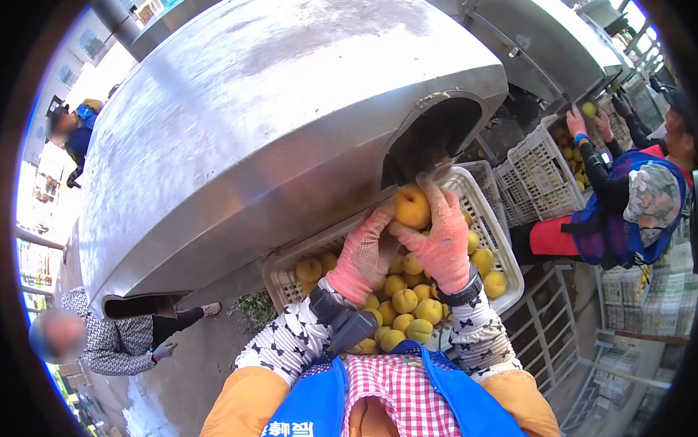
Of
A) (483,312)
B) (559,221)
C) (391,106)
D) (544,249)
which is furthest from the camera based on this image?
(544,249)

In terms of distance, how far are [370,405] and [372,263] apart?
0.178 meters

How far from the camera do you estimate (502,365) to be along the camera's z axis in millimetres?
229

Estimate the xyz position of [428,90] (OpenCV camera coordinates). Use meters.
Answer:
(0.083, -0.137, 0.203)

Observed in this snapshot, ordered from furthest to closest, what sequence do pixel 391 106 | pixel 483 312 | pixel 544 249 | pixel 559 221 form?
pixel 544 249
pixel 559 221
pixel 483 312
pixel 391 106

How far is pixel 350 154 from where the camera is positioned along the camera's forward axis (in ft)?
0.732

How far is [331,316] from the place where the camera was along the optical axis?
0.917 feet

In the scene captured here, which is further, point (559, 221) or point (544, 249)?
point (544, 249)

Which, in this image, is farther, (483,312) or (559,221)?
(559,221)

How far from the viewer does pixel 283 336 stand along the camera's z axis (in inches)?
10.90

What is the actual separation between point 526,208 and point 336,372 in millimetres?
1133

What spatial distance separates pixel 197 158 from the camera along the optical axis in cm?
19.5

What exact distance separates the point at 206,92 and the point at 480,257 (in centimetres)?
62.0

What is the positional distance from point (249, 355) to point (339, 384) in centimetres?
14.8

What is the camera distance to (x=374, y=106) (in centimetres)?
20.2

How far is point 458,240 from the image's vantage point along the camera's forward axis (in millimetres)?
266

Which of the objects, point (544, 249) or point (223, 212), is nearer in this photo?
point (223, 212)

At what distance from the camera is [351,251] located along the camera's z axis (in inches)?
11.33

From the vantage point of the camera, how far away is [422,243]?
0.286 m

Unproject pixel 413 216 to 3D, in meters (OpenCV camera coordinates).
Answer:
(0.084, -0.003, 0.288)

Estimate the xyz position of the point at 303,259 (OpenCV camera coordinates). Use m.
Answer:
(-0.114, 0.100, 0.549)

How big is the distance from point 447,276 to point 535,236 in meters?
0.754

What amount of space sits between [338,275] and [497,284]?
41.9cm
